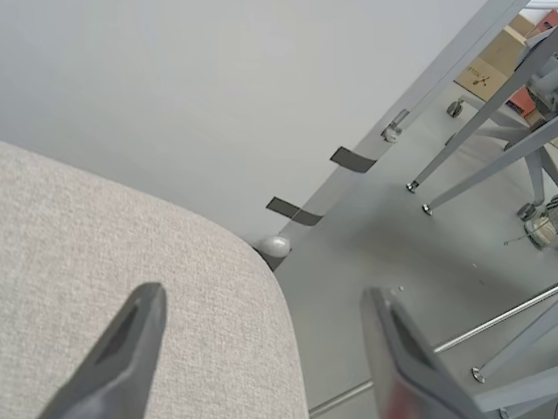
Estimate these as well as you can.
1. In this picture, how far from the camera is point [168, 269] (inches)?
12.7 inches
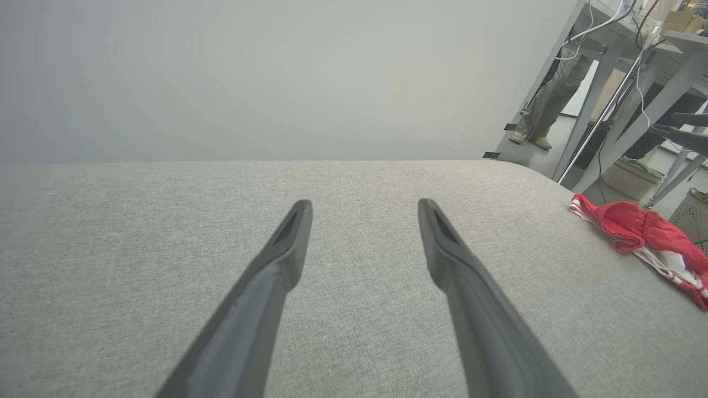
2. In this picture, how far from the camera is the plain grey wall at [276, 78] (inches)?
19.4 inches
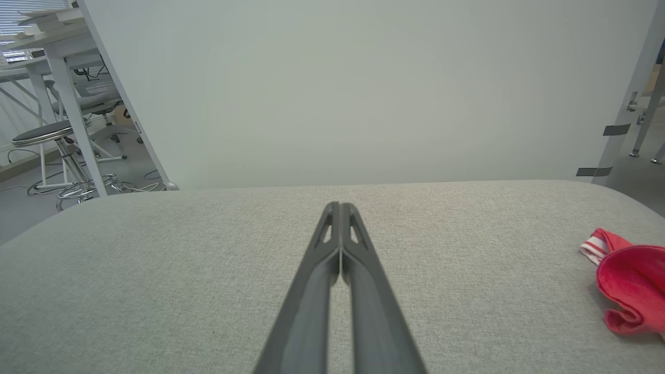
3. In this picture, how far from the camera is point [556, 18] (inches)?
16.3 inches
